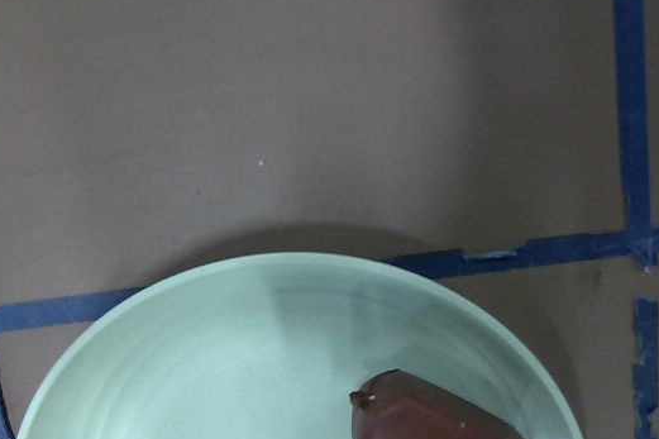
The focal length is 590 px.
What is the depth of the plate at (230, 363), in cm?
19.1
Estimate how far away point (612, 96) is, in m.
0.195
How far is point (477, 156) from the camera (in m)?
0.199
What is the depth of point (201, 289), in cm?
18.6
